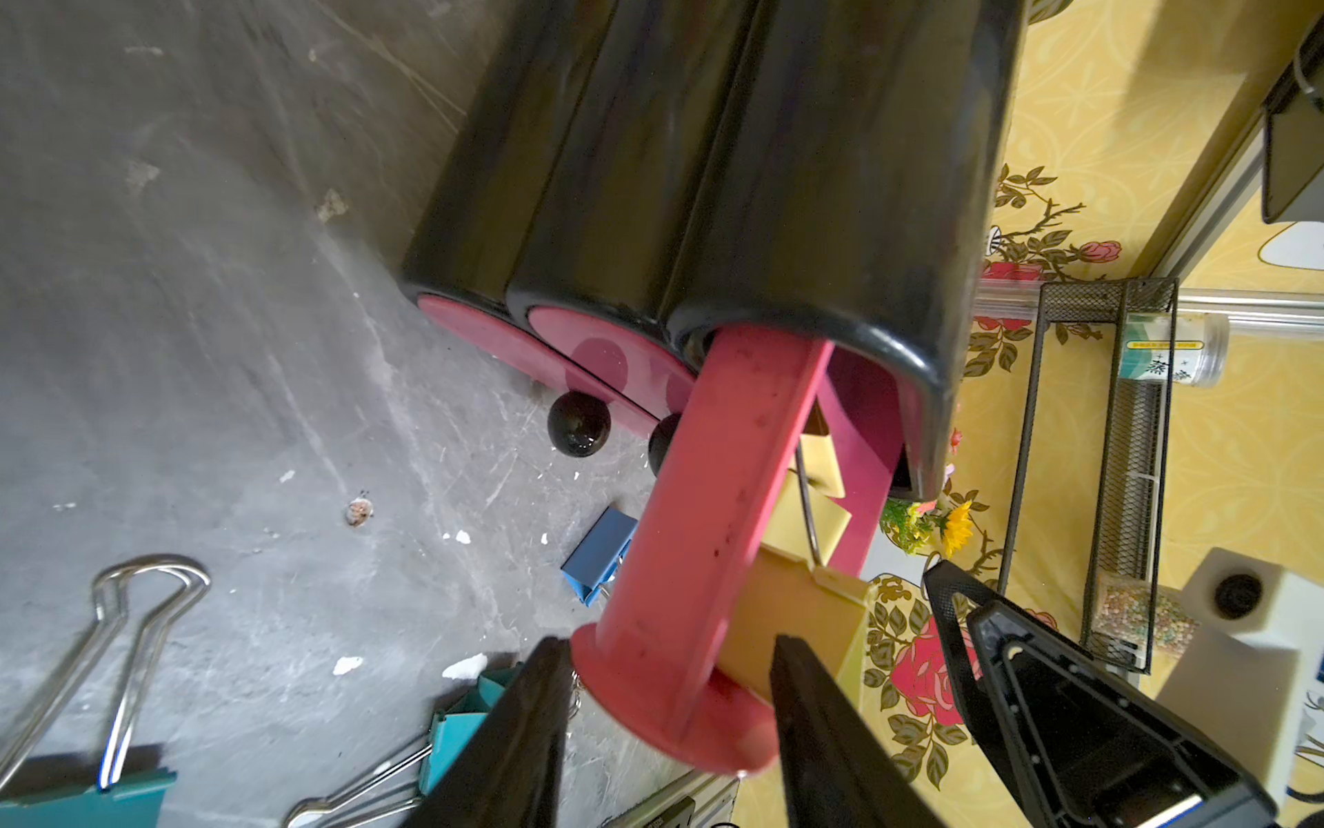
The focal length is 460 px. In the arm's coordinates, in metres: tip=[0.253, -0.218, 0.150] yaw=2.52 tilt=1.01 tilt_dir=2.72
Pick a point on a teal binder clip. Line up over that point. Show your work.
Teal binder clip: pixel (121, 803)
Where the gripper would land: (333, 482)
Offset right in the picture ≈ -0.068 m
Offset up in the picture ≈ -0.063 m
Picture right, in the arm's axes = (cos(yaw), sin(yaw)) = (cos(2.52), sin(2.52)) = (-0.813, 0.582)
Picture up, in the arm's axes = (-sin(yaw), cos(yaw)) = (-0.582, -0.813)
Move = offset right × picture right + offset up × picture up = -0.068 × (-0.813, 0.582) + (-0.063) × (-0.582, -0.813) = (0.092, 0.012) m
New position = tip + move = (0.253, -0.218) + (0.092, 0.012) = (0.345, -0.206) m
Length of the move = √(0.092² + 0.012²) = 0.093 m
Lined up before moving (within 0.02 m)? 0.093 ≥ 0.02, so no
